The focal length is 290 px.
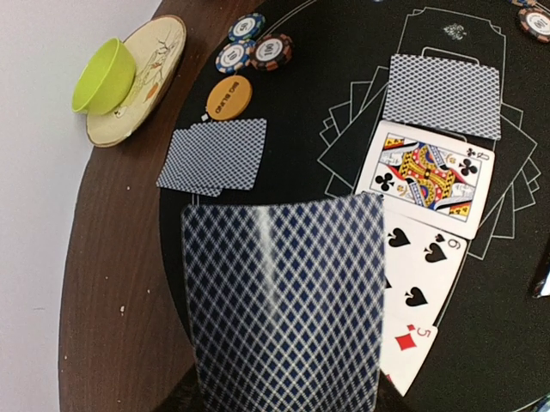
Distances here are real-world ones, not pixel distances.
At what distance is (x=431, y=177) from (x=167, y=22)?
0.364 m

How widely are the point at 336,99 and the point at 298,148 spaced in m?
0.050

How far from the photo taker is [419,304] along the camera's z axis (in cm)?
16.0

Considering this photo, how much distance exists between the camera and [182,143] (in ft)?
0.879

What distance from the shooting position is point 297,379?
6.9 centimetres

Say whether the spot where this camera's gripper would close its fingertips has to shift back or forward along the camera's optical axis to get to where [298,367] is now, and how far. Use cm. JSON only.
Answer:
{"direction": "back", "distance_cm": 2.4}

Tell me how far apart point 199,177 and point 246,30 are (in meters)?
0.161

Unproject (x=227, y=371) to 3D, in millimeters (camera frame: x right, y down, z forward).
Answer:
(-15, 43, 71)

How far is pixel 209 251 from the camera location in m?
0.077

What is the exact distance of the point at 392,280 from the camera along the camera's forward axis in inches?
6.68

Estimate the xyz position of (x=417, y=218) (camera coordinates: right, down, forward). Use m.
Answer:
(0.086, 0.002, 0.171)

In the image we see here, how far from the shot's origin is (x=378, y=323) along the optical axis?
0.215ft

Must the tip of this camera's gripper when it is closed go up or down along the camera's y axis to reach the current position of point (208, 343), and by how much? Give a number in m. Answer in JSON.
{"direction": "up", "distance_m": 0.018}

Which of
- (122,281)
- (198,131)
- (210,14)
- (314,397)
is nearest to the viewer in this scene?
(314,397)

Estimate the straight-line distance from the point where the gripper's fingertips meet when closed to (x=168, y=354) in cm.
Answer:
20.3

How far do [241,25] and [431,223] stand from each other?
26.6 cm

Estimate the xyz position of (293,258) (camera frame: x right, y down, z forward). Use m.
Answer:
(0.003, 0.011, 0.074)

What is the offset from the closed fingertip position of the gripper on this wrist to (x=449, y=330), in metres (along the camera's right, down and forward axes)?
(0.103, 0.020, 0.058)

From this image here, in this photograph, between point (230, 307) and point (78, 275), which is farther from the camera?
point (78, 275)

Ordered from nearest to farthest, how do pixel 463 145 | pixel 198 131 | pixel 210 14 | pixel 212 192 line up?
pixel 463 145 < pixel 212 192 < pixel 198 131 < pixel 210 14

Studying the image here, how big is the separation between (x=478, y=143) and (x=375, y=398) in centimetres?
17.4

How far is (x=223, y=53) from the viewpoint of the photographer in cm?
26.2

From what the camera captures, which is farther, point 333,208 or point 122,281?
point 122,281

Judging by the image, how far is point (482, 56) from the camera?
16.3 cm

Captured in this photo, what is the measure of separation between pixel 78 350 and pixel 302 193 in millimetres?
390

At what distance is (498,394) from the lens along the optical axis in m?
0.127

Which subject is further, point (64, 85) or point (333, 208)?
point (64, 85)
